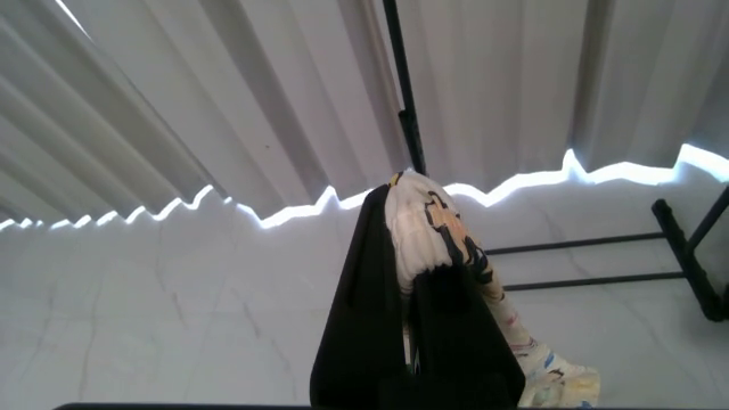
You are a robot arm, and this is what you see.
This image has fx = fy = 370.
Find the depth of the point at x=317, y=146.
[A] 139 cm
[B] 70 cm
A

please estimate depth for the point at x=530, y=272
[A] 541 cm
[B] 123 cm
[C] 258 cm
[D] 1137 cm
B

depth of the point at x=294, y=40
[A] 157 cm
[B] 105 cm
B

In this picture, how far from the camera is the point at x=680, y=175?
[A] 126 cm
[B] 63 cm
A

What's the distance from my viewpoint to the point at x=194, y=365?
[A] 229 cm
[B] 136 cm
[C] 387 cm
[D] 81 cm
B

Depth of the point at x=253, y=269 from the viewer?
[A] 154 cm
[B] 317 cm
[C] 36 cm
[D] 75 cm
A

